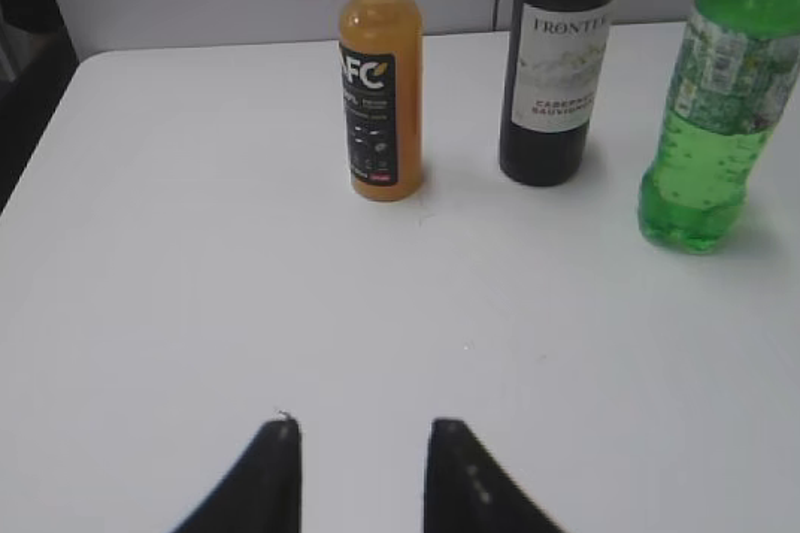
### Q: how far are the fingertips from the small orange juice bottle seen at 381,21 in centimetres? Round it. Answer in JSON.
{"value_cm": 36}

